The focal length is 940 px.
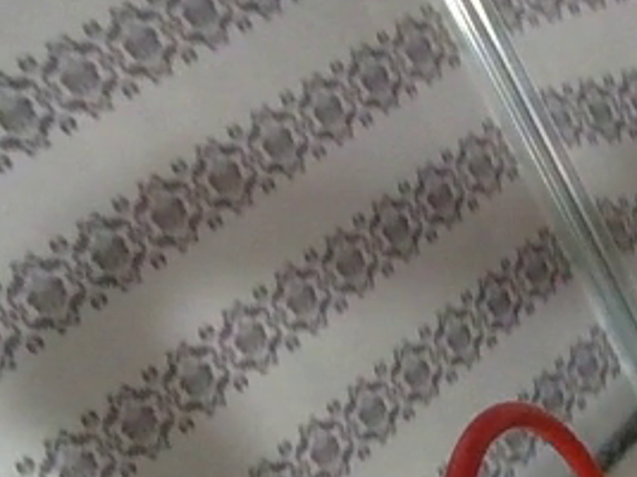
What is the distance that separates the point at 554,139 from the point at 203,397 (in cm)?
43.9

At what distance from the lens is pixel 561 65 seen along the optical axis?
898 millimetres

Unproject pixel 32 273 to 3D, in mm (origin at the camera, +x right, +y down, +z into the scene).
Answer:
(-226, 27, 785)

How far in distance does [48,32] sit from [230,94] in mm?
158

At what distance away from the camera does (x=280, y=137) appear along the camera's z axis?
87.1 centimetres

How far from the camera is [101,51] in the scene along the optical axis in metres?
0.800

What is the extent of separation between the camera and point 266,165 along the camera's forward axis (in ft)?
2.842

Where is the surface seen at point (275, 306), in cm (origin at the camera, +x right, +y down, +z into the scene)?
(-3.7, 6.2, 87.5)

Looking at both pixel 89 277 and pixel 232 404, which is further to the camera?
pixel 232 404

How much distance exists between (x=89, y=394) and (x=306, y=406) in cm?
19.8

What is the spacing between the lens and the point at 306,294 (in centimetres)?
88.7

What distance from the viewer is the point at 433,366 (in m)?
0.948

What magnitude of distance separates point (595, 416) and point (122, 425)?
1.727 feet

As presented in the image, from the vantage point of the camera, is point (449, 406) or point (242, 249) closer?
point (242, 249)

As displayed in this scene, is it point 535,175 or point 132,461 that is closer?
point 132,461

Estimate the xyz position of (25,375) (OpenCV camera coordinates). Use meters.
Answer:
(-0.232, 0.109, 0.786)

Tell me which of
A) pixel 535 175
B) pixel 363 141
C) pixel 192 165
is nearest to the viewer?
pixel 192 165

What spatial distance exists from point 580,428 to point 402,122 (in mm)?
406

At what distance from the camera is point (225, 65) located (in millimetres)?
846

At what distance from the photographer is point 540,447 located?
1.008 m

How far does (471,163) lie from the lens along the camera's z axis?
959mm

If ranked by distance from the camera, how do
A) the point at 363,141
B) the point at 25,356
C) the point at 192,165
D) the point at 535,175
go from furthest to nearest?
the point at 535,175 > the point at 363,141 > the point at 192,165 > the point at 25,356

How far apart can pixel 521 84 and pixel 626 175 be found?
0.143 m
